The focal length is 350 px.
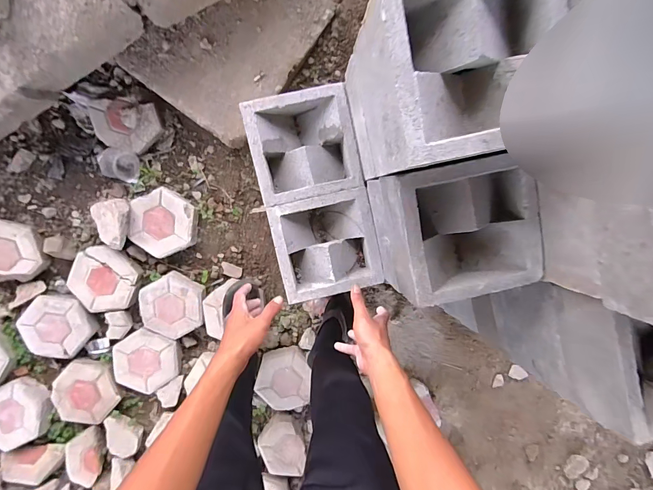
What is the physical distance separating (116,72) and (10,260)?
663mm

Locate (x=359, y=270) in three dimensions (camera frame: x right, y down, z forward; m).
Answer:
(0.070, 0.053, 0.742)

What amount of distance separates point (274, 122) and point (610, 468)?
177.3 centimetres

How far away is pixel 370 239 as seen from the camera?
69.8cm

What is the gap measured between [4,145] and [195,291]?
0.725 meters

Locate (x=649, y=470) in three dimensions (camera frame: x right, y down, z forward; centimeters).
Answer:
(125.1, 87.0, 135.1)

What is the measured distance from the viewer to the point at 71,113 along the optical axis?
1093mm

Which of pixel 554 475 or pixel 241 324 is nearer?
pixel 241 324

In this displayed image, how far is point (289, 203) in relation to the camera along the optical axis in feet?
2.229

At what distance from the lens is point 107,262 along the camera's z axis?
3.612 feet

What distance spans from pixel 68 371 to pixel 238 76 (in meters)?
1.075

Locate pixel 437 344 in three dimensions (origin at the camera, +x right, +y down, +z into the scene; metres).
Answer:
(0.395, 0.355, 1.248)

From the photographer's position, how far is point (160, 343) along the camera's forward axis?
1.156 meters

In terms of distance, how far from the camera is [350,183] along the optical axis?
0.683m

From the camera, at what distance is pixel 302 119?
713 mm

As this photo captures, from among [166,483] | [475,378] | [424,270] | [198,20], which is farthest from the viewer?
[475,378]

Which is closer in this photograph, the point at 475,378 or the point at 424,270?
the point at 424,270

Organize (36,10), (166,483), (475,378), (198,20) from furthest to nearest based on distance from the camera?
1. (475,378)
2. (198,20)
3. (36,10)
4. (166,483)

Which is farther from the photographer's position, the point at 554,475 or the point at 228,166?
the point at 554,475

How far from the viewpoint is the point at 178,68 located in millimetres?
1006

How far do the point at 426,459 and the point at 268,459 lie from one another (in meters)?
0.998

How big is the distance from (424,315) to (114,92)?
4.085 ft

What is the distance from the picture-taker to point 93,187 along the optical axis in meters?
1.136
